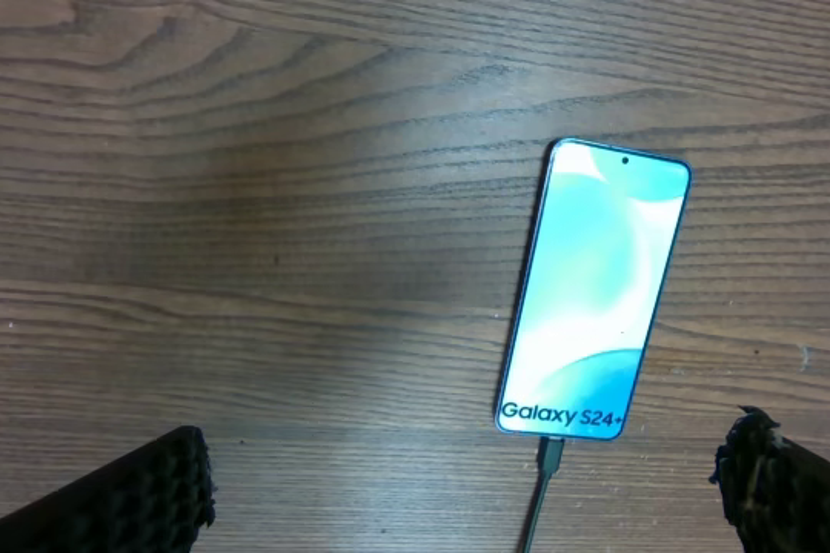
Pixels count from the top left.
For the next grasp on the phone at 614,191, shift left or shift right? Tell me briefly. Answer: Right, I think.
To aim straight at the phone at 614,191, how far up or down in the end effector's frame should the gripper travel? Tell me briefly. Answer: Nudge it 0.002 m up.
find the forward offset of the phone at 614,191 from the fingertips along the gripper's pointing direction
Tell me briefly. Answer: 0.170 m or so.
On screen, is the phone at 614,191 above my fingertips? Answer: Yes.
